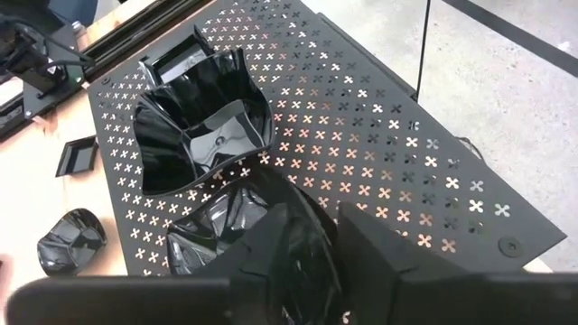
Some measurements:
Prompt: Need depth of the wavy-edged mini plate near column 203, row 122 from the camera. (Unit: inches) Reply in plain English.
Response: Looking through the camera, the wavy-edged mini plate near column 203, row 122 is about 9 inches away.

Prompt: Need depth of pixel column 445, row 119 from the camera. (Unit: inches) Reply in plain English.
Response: Looking through the camera, pixel column 445, row 119 is about 46 inches away.

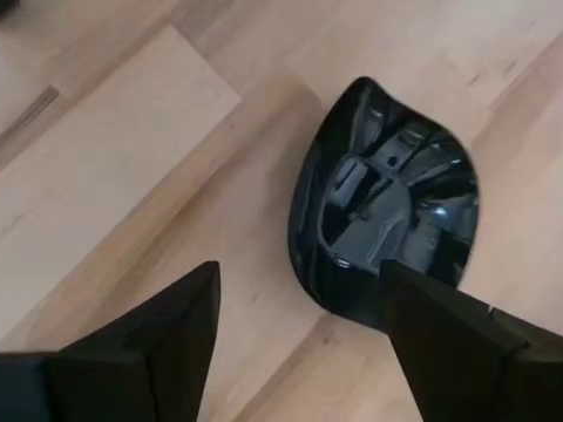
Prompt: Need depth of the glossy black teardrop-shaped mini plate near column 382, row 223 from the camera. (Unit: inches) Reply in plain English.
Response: Looking through the camera, the glossy black teardrop-shaped mini plate near column 382, row 223 is about 6 inches away.

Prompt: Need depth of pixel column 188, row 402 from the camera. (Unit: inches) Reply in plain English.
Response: Looking through the camera, pixel column 188, row 402 is about 3 inches away.

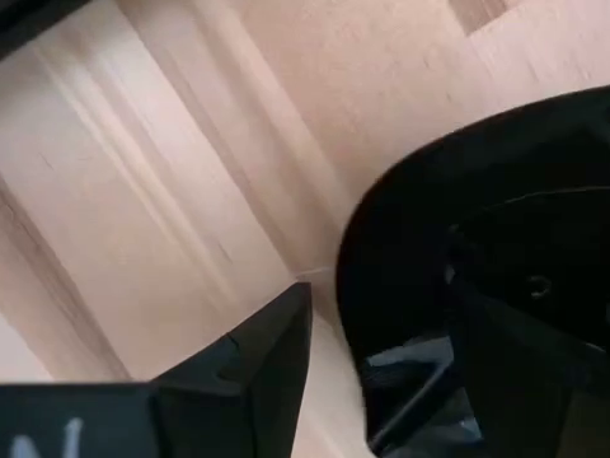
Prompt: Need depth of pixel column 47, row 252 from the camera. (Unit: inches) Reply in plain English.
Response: Looking through the camera, pixel column 47, row 252 is about 4 inches away.

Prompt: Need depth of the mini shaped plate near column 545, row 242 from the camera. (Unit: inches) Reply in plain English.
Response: Looking through the camera, the mini shaped plate near column 545, row 242 is about 4 inches away.

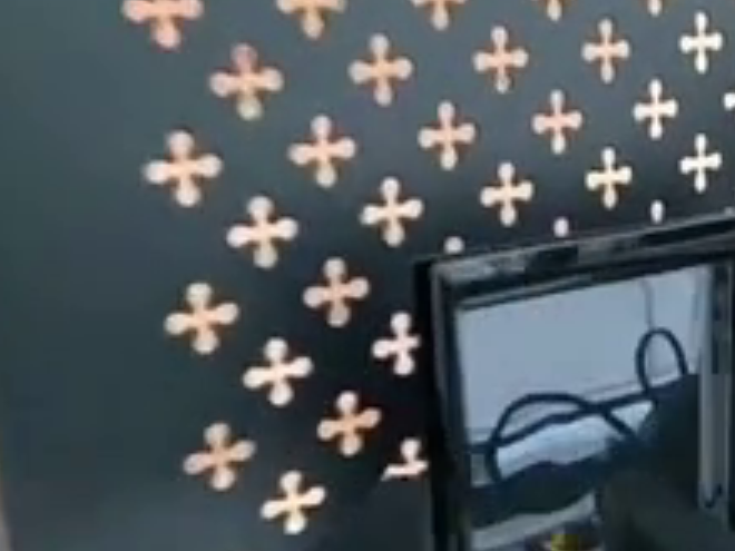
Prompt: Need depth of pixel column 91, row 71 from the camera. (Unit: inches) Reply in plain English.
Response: Looking through the camera, pixel column 91, row 71 is about 4 inches away.

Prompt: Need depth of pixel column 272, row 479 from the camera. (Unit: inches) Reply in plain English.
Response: Looking through the camera, pixel column 272, row 479 is about 5 inches away.

